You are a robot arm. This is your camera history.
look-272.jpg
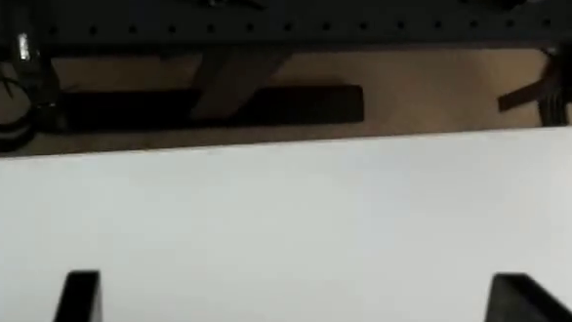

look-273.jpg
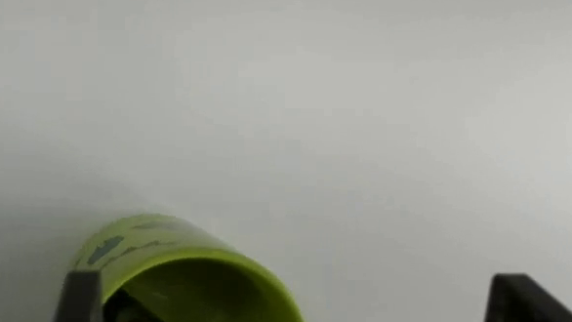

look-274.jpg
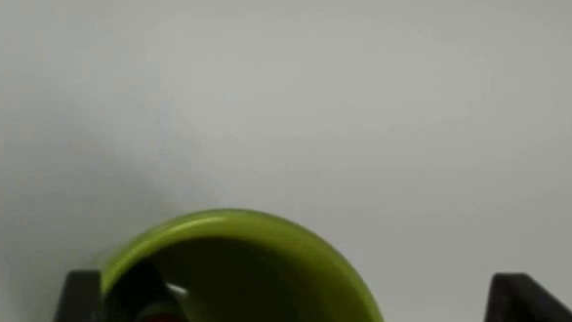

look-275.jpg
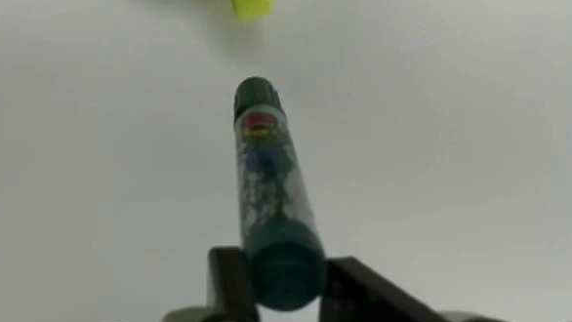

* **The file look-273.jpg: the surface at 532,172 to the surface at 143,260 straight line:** 236 millimeters
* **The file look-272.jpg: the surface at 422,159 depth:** 634 millimeters
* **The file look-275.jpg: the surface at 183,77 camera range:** 377 millimeters
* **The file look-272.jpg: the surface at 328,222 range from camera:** 609 millimeters
